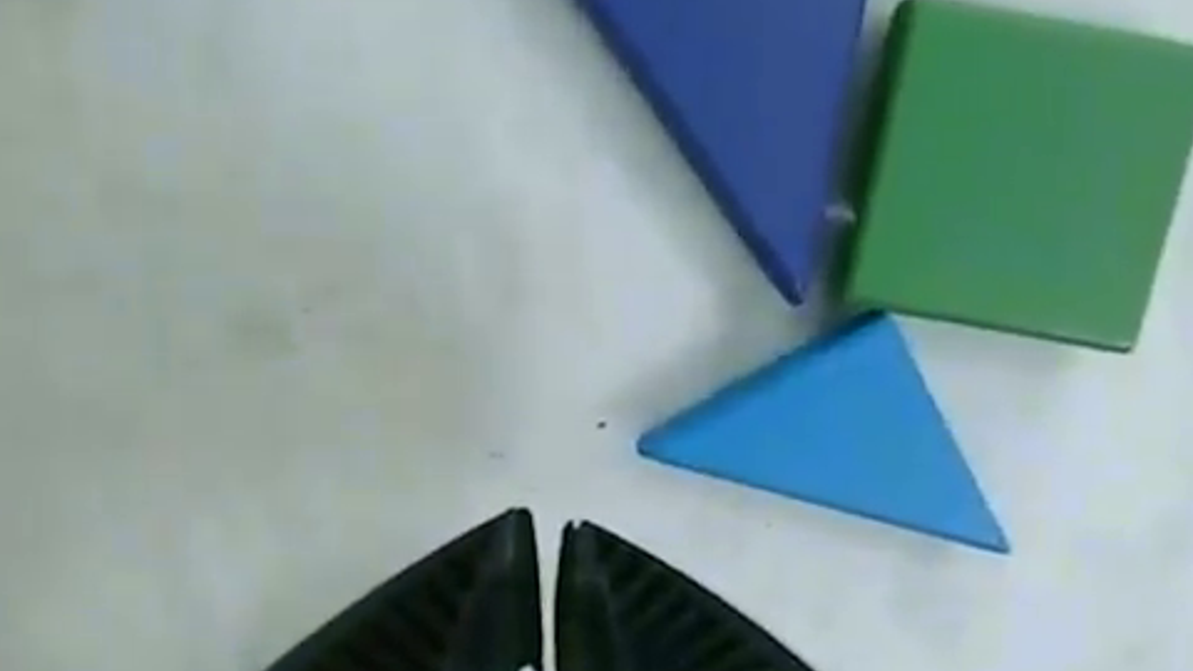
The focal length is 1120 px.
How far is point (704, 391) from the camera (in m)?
0.14
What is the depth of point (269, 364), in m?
0.14
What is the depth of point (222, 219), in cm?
14.1
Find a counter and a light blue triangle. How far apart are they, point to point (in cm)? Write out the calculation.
Counter: at (157, 172), depth ≈ 14.0 cm
Light blue triangle: at (843, 438), depth ≈ 13.7 cm
Offset in the image plane ≈ 9.1 cm
Depth offset = 14.0 - 13.7 = 0.3 cm
Straight-line distance = sqrt(offset in the image plane^2 + depth offset^2) = sqrt(9.1^2 + 0.3^2) = 9.1 cm
